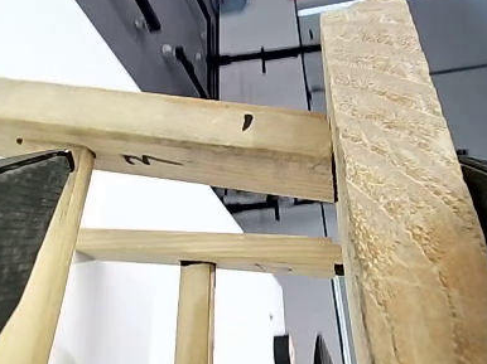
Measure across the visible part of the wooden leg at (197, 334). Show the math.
True span ≈ 1.9 cm
Edges: (177, 334), (212, 335)
Span in pixels = √((212 − 177)² + (335 − 334)²) = 35 px
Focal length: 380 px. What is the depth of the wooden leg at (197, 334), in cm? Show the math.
Depth = focal length × true span ÷ span in pixels = 380 × 1.9 ÷ 35 = 20.6 cm
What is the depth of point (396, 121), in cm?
8.8
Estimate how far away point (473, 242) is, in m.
0.072
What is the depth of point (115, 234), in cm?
23.4
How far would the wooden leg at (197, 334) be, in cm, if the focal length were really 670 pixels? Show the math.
Depth = focal length × true span ÷ span in pixels = 670 × 1.9 ÷ 35 = 36.4 cm
